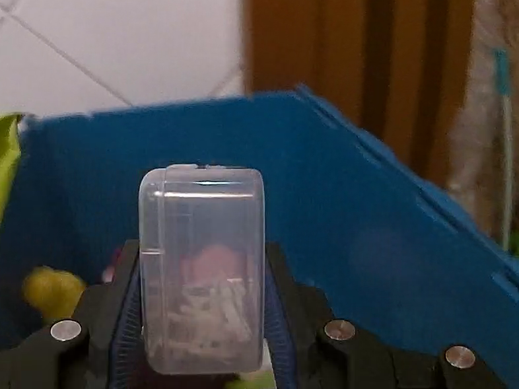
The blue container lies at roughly 35 centimetres from the camera.
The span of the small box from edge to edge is 3 centimetres.
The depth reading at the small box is 10 centimetres.
